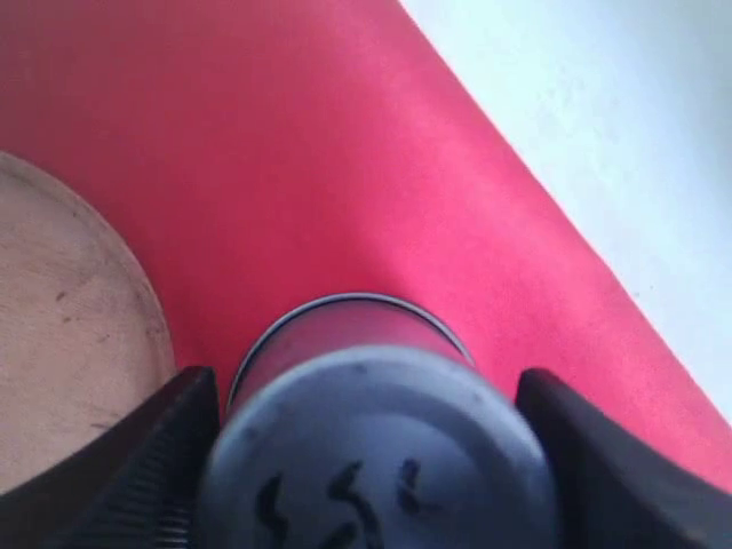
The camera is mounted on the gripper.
- the cup seen at 366,435 camera depth: 8.6 cm.
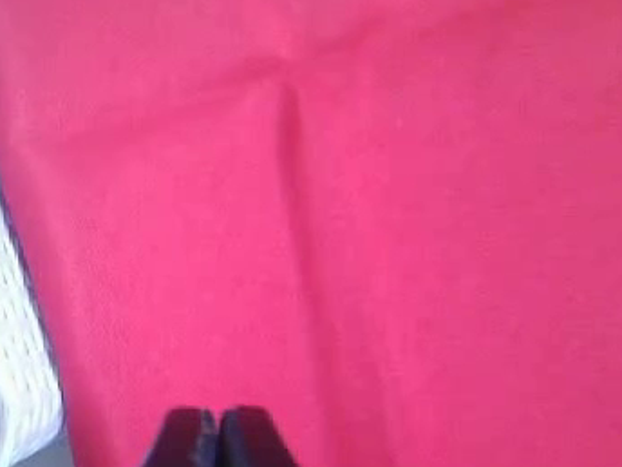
- point 75,22 camera depth: 26.5 cm.
